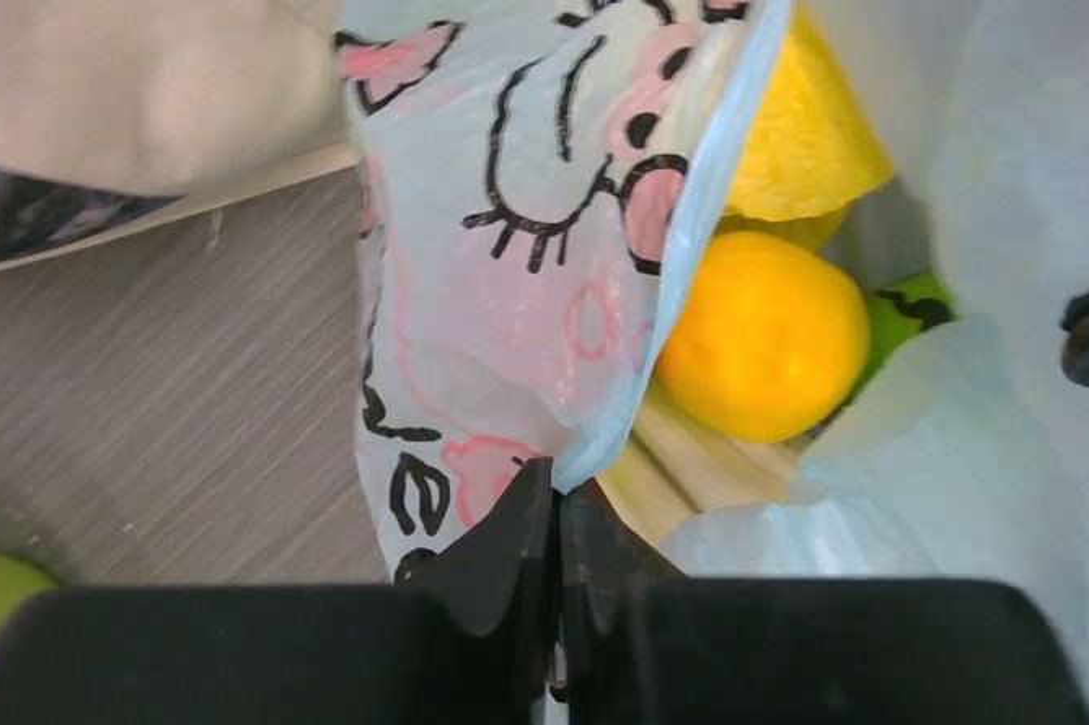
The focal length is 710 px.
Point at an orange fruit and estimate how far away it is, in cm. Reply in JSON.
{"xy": [767, 349], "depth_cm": 23.1}
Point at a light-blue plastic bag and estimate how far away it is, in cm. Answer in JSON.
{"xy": [1063, 113], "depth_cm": 15.1}
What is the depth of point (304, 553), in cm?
34.3
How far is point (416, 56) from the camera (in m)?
0.154
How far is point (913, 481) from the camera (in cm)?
19.2
